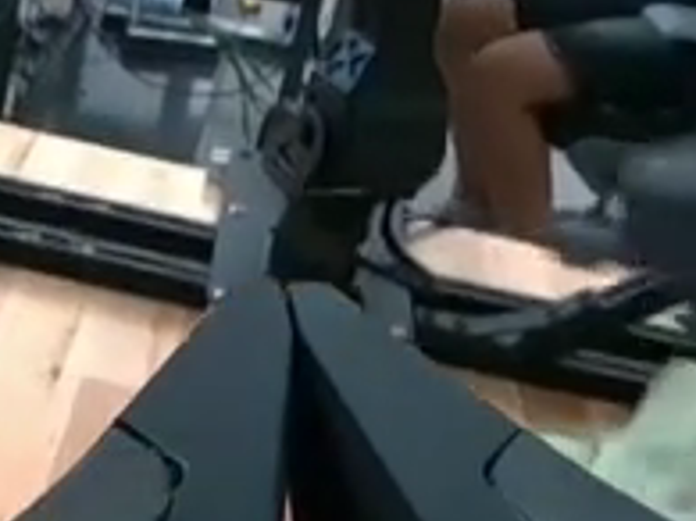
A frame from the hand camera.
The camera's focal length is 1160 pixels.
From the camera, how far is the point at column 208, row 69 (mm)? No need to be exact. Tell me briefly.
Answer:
Estimated at 2709 millimeters.
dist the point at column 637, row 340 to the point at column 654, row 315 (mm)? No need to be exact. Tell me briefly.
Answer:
Somewhere around 20 millimeters.
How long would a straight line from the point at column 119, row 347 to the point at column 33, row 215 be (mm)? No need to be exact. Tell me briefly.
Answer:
They're about 131 millimeters apart.
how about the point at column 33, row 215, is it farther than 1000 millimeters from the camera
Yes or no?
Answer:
No
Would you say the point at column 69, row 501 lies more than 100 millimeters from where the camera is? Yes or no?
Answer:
No
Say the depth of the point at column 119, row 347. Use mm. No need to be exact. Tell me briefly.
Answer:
That's 637 millimeters.
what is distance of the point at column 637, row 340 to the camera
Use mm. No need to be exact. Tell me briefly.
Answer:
Close to 751 millimeters.
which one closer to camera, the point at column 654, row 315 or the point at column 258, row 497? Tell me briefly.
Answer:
The nearer one is the point at column 258, row 497.
